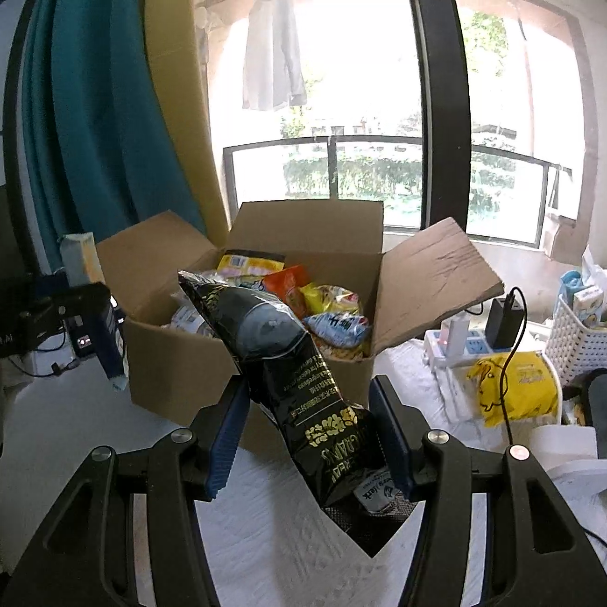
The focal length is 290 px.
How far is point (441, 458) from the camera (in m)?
0.063
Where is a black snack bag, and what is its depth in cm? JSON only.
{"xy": [280, 369], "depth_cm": 10.6}
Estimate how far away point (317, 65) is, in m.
1.359
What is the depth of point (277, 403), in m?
0.101
